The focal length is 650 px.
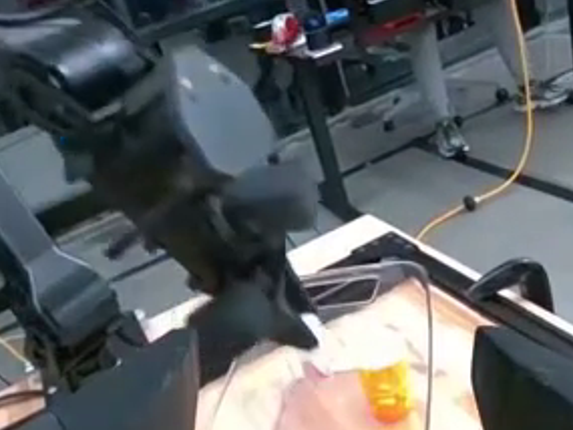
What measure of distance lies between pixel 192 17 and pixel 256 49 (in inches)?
33.28

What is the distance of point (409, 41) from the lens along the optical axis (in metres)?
3.13

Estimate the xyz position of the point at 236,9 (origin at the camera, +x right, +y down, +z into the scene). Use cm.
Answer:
(-26.8, -109.3, 349.3)

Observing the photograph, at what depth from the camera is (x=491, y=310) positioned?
624 millimetres

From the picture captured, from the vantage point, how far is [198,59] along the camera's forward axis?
398mm

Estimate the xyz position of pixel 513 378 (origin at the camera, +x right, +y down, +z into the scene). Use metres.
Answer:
(0.031, 0.023, 0.089)

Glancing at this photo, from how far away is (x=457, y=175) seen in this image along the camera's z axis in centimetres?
289.9

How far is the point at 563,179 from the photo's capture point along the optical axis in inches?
102.64

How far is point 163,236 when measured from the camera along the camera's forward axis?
433 mm

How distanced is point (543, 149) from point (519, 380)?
119.67 inches

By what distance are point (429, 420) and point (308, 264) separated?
1.020ft

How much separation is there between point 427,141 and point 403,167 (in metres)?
0.27

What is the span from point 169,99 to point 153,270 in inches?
99.31

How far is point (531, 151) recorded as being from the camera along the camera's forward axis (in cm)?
291.9

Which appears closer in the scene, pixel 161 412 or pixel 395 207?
pixel 161 412

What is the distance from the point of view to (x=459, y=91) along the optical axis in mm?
3779

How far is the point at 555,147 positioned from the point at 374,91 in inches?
51.73

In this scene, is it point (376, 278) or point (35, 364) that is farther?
point (376, 278)

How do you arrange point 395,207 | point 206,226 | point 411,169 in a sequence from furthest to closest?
1. point 411,169
2. point 395,207
3. point 206,226

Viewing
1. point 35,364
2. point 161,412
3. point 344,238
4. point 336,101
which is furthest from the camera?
point 336,101

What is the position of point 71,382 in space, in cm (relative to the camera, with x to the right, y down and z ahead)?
(-21.0, 16.4, 62.6)

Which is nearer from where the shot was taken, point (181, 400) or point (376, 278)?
point (181, 400)

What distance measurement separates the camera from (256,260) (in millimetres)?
438
